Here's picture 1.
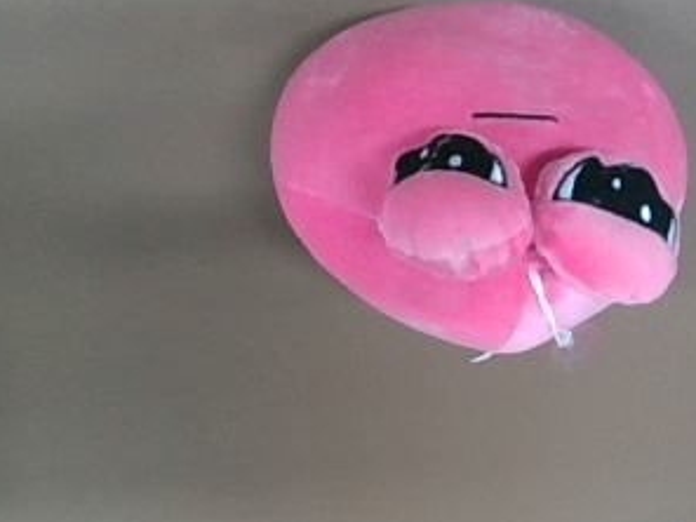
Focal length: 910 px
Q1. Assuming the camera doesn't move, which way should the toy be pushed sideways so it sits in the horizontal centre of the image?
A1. left

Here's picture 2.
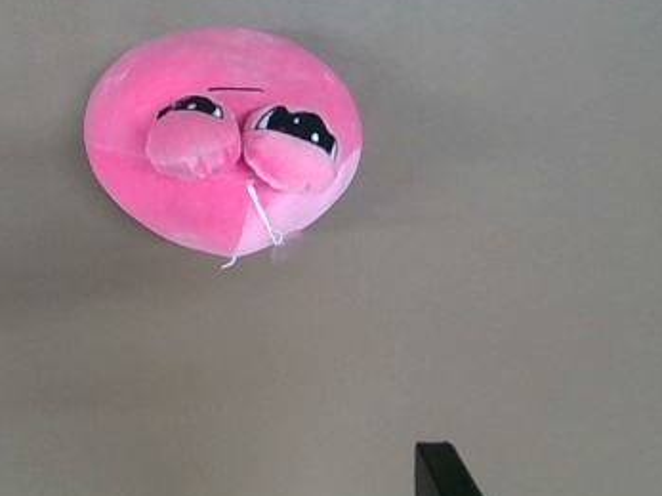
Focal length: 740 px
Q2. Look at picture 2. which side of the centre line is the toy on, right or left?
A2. left

